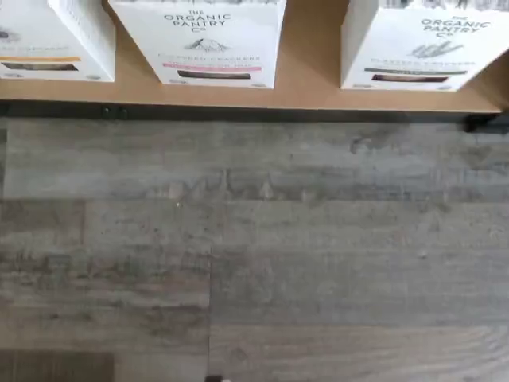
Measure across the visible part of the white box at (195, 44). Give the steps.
Real span ≈ 11.9 cm
Edge pixels: (137, 44), (278, 44)
Span in pixels = 278 - 137 = 141 px
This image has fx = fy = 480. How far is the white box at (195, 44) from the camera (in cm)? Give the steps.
Distance from the camera = focal length × real span / span in pixels = 480 × 11.9 / 141 = 40.5 cm
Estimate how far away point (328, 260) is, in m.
0.567
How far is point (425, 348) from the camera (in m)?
0.557
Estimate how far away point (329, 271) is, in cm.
56.6
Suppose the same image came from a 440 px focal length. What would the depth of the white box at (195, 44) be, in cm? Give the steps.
Distance from the camera = focal length × real span / span in pixels = 440 × 11.9 / 141 = 37.1 cm
